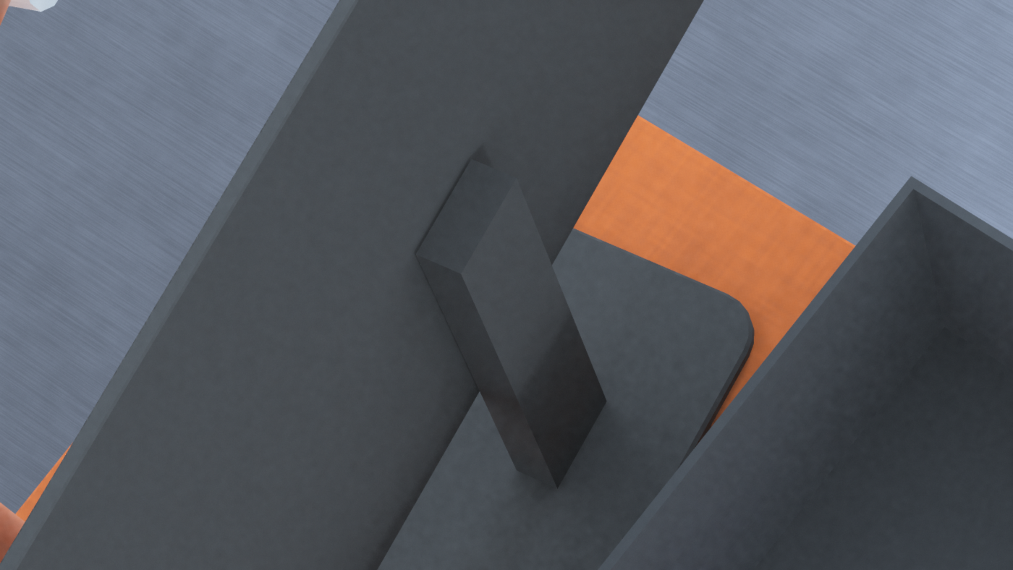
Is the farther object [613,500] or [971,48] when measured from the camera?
[971,48]

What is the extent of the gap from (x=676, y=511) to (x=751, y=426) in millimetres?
59

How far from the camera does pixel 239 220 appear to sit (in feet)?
6.368

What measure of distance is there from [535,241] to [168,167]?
1169 millimetres

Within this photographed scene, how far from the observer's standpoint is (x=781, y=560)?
2330mm

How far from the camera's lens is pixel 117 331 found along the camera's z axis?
3.279 meters

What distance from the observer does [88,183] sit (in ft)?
10.943

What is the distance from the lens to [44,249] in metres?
3.319

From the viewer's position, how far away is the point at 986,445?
2.336 metres

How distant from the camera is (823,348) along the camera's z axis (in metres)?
2.237

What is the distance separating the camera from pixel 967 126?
322.5 cm

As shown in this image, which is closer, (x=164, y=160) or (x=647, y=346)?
(x=647, y=346)

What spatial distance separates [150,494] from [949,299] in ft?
1.740

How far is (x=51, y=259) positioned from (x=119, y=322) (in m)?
0.078

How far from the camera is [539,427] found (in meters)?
2.300

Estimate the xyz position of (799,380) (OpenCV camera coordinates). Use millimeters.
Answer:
(146, 47, 2235)

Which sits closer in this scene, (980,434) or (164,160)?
(980,434)

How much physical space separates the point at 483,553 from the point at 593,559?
59mm

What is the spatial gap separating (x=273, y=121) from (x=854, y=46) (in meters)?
1.375

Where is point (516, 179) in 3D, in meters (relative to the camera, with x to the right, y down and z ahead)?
(0.005, -0.050, 2.138)

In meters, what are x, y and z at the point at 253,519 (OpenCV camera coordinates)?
(-0.117, 0.109, 2.083)
